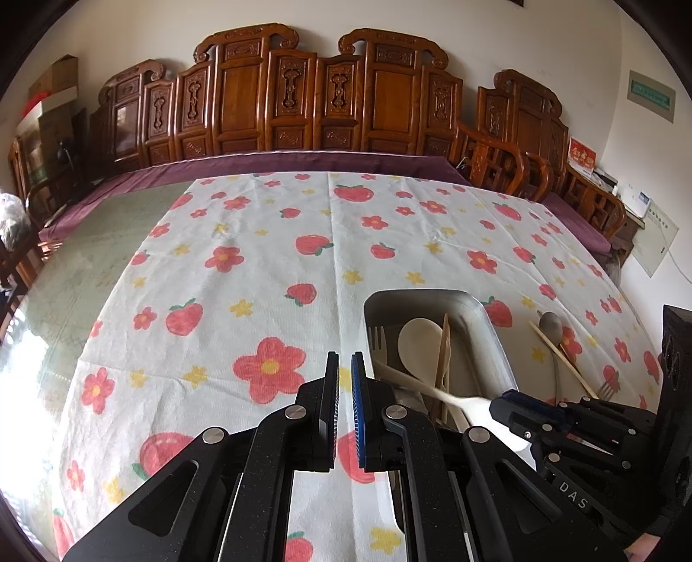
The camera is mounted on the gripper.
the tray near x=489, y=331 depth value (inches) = 8.7
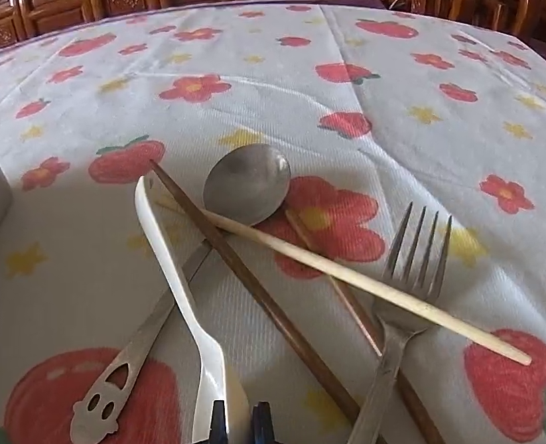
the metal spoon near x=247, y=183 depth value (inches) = 7.8
